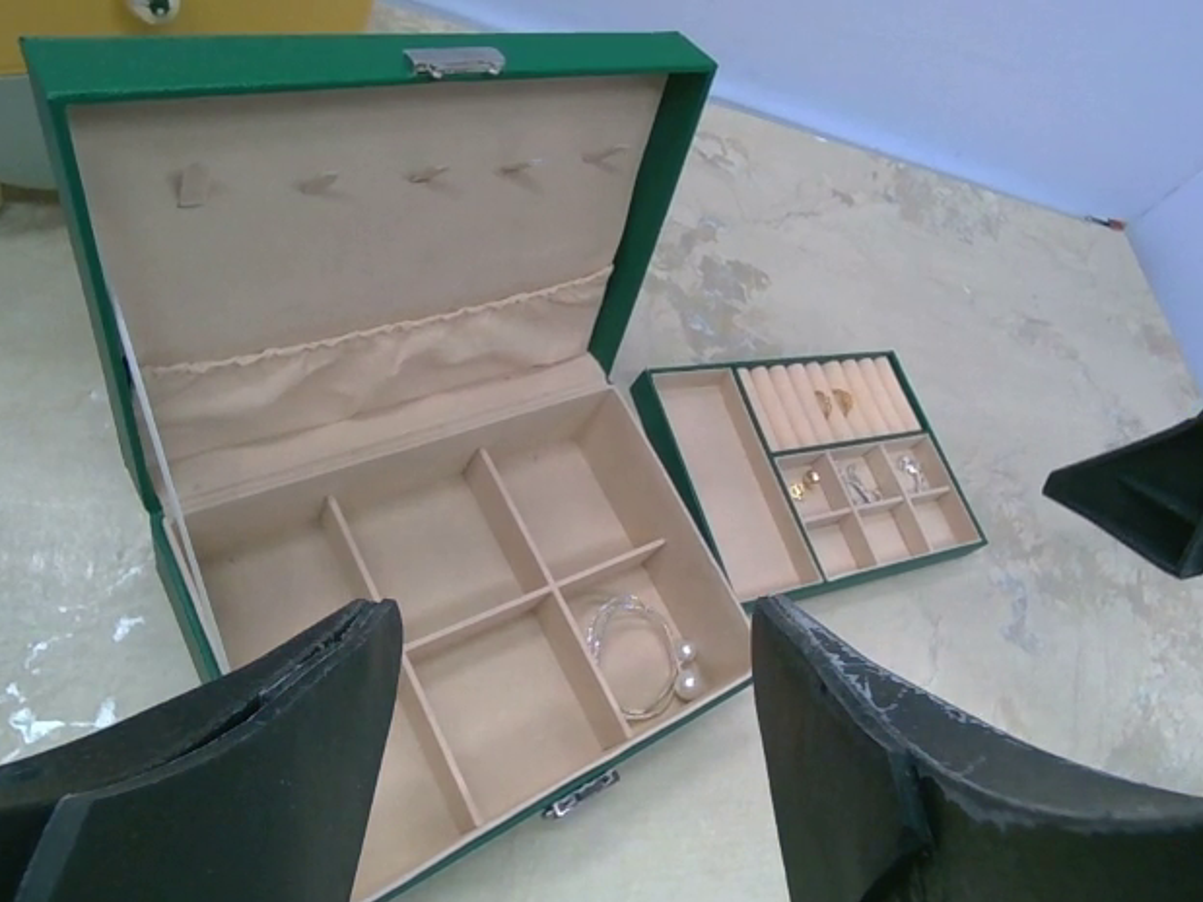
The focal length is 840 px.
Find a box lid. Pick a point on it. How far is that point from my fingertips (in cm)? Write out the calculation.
Where the fingertips would meet: pixel (572, 616), depth ≈ 14.8 cm
Box lid: pixel (333, 189), depth ≈ 28.6 cm
Forward = object depth - fingertip depth = 28.6 - 14.8 = 13.8 cm
Right of the fingertips ≈ -9.0 cm
Down from the fingertips ≈ -12.3 cm
Distance = √(forward² + right² + down²) = √(13.8² + (-9.0)² + (-12.3)²) = 20.6 cm
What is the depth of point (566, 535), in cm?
45.6
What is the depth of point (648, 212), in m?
0.380
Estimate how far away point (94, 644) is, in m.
0.346
